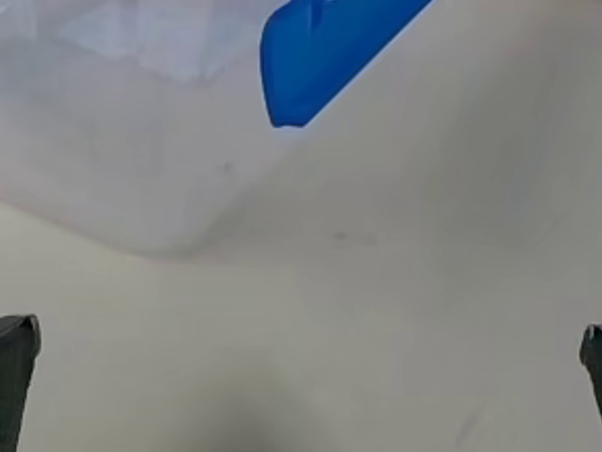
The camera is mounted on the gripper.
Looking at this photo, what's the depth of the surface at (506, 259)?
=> 19.3 centimeters
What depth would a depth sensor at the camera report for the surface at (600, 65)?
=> 28.7 centimeters
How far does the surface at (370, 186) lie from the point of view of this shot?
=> 20.9 centimeters
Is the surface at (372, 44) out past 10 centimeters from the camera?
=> yes
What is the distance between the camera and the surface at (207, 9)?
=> 13.0 centimeters
